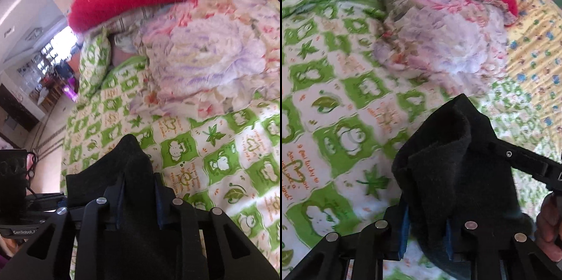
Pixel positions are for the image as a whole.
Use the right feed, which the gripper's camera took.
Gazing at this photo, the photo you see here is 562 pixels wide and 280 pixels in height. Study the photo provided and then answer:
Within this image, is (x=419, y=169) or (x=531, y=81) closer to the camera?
(x=419, y=169)

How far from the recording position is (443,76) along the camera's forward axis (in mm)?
273

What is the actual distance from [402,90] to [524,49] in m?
0.531

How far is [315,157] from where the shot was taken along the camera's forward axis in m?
0.104

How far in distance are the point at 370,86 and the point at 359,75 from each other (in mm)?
19

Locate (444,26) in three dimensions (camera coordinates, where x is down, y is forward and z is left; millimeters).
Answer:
(-202, 238, -38)

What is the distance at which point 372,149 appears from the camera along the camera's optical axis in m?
0.137

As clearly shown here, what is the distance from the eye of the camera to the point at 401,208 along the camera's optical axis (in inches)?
3.57

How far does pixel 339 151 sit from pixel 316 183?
32mm

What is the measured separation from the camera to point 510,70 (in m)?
0.500

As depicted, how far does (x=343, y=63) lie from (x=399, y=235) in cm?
17.8

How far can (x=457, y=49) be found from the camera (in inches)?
10.66

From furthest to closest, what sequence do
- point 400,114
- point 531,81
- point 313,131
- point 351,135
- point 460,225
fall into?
point 531,81 → point 400,114 → point 351,135 → point 313,131 → point 460,225

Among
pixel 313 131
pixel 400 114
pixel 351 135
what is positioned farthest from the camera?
pixel 400 114

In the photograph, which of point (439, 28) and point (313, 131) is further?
point (439, 28)

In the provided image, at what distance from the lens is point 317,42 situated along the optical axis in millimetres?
141

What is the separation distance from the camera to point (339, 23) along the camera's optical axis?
178 mm

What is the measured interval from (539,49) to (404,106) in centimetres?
57.3

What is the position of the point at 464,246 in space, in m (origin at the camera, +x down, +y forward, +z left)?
(0.050, 0.063, -0.020)

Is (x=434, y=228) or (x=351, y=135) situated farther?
(x=351, y=135)

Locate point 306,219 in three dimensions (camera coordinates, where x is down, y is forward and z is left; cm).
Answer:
(5.3, 8.1, 7.9)

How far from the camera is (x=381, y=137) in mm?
148

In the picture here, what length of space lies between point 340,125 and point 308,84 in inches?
2.21
